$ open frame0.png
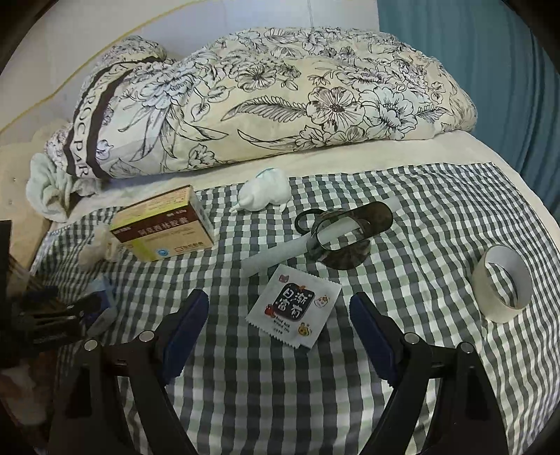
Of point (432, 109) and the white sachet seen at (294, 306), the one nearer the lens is the white sachet seen at (294, 306).
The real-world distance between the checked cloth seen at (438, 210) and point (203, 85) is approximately 40.5 cm.
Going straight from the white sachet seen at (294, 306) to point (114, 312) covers 19.9 cm.
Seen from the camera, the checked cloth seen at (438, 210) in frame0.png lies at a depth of 21.6 cm.
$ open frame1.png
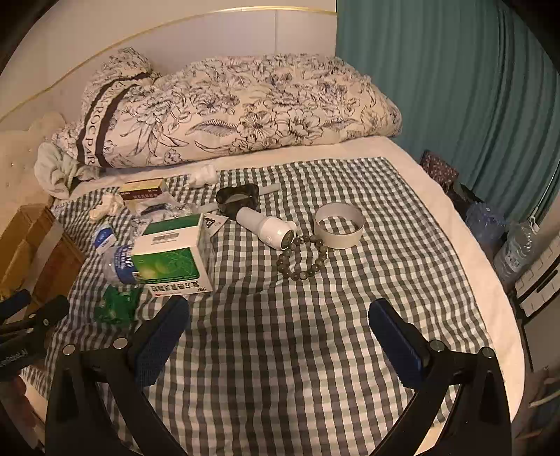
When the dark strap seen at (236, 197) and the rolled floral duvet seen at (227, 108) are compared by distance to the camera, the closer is the dark strap.
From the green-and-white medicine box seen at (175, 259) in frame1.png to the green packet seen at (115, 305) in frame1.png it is 13.5 cm.
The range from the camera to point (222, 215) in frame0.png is 27.0 cm.
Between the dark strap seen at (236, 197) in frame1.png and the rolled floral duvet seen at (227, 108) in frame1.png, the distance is 30.2 cm.
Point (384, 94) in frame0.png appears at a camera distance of 30.5 cm.
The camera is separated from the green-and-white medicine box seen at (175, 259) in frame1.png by 22.8 cm.
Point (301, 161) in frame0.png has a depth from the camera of 33.8 cm.
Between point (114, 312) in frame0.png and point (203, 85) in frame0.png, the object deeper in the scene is point (203, 85) in frame0.png.
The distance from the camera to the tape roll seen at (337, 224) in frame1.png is 36.6 cm.
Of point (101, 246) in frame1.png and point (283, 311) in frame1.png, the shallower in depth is point (283, 311) in frame1.png.
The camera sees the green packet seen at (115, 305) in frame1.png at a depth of 23.1 cm.
